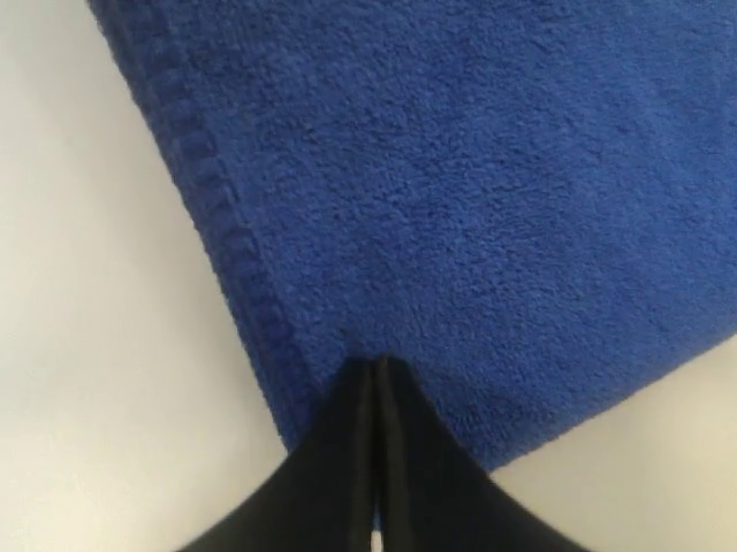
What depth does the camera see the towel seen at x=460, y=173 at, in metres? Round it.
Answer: 0.13 meters or so.
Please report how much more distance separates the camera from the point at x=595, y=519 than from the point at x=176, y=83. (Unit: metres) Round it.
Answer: I'd say 0.05 meters.
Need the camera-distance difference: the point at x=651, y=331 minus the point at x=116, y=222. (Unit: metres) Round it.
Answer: The gap is 0.04 meters.
